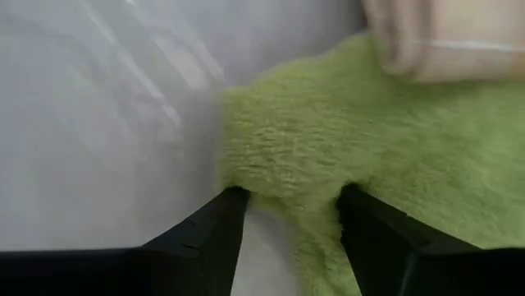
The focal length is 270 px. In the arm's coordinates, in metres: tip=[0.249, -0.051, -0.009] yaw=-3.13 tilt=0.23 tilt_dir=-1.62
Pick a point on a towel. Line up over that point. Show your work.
Towel: at (332, 124)
Where the gripper would land: (293, 194)
Error right in the image ≈ 0.012 m
Error up in the image ≈ 0.029 m
Image right, in the arm's axes = (cos(yaw), sin(yaw)) = (cos(-3.13), sin(-3.13)) = (-1.000, -0.012)
Image up, in the arm's axes = (-sin(yaw), cos(yaw)) = (0.012, -1.000)
Move = error right × image right + error up × image up = 0.012 × (-1.000, -0.012) + 0.029 × (0.012, -1.000) = (-0.012, -0.029) m
Target = tip + move = (0.249, -0.051) + (-0.012, -0.029) = (0.237, -0.080) m
Distance to move = √((-0.012)² + (-0.029)²) = 0.031 m
Lined up before the move (within 0.02 m)? 0.031 ≥ 0.02, so no
